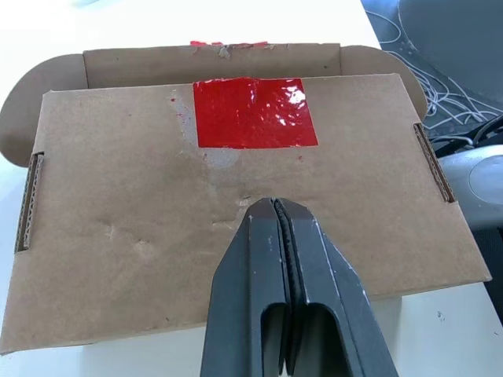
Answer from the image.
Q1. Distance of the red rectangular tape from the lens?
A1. 11.1 cm.

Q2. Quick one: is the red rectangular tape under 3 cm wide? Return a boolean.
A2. False

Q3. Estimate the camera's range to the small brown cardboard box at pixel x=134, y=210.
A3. 9.3 cm.

